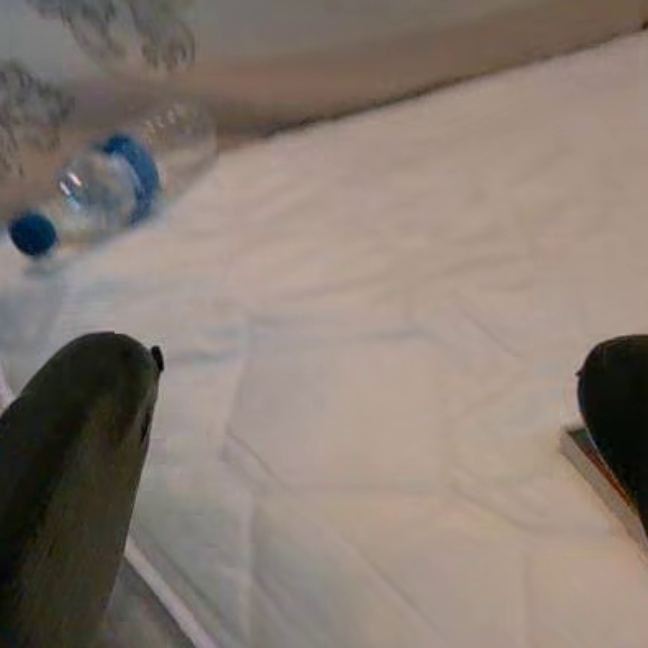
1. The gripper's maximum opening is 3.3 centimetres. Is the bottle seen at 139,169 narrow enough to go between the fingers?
no
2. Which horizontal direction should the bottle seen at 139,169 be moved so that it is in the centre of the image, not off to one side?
right
